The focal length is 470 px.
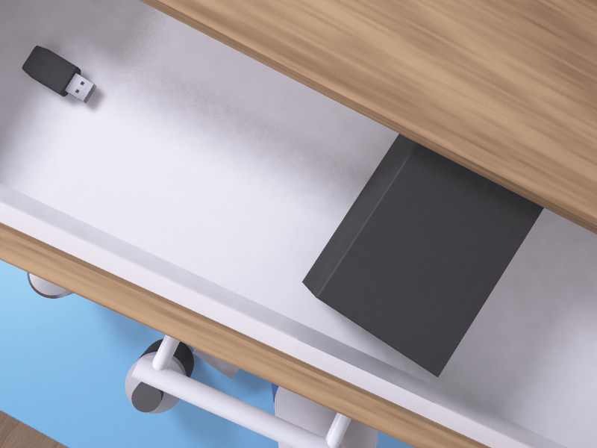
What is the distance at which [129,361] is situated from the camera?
62.1 cm

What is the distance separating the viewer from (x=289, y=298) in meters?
0.282

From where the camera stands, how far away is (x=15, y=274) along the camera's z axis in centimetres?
60.9

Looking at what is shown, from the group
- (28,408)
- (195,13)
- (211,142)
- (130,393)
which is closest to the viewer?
(195,13)

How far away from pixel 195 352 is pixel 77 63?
15.32 inches

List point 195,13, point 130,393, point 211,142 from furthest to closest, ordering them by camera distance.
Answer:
point 130,393, point 211,142, point 195,13

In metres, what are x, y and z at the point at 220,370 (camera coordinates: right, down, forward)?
(-0.095, 0.178, 0.574)

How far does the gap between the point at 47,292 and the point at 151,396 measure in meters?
0.151

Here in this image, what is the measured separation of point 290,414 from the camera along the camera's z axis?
0.402m

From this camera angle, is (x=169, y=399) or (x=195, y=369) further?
(x=195, y=369)

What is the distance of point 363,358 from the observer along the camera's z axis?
262 mm

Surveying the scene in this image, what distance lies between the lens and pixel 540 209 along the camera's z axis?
229 mm

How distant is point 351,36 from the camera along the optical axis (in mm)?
202

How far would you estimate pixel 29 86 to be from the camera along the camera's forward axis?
26.9cm

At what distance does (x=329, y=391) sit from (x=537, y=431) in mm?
168

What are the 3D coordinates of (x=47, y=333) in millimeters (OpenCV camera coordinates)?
(-325, 142, 612)

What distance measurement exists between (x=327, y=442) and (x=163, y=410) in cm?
33.7

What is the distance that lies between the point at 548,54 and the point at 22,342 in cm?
65.5

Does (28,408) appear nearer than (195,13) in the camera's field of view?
No

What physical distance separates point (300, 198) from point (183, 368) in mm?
343

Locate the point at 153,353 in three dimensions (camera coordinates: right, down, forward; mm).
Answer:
(-165, 147, 537)

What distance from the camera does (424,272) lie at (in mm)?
223

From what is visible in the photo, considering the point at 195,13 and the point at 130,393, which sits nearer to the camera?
the point at 195,13
